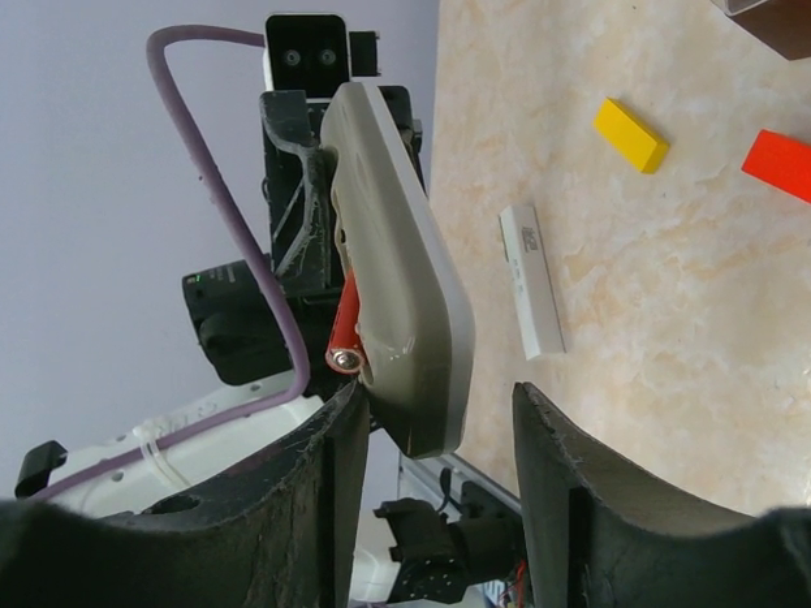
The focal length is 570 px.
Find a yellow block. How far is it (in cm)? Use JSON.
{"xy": [637, 141], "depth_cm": 42.0}
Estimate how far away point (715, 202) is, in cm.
37.7
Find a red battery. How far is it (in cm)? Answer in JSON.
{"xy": [346, 358], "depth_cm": 14.2}
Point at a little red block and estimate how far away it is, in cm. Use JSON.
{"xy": [798, 167], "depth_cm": 30.1}
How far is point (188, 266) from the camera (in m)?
0.69
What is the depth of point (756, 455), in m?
0.35
